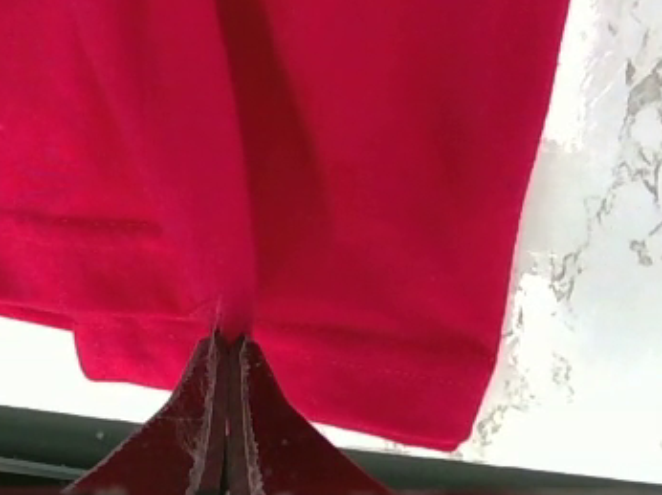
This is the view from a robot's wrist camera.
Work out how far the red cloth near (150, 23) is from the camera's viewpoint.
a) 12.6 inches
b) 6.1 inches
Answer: b
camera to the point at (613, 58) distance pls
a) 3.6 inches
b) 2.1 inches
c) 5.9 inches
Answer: c
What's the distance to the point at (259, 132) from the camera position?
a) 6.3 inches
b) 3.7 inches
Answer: a
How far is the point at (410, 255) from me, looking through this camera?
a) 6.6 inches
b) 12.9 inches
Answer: a
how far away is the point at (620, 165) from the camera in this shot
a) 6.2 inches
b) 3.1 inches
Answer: a
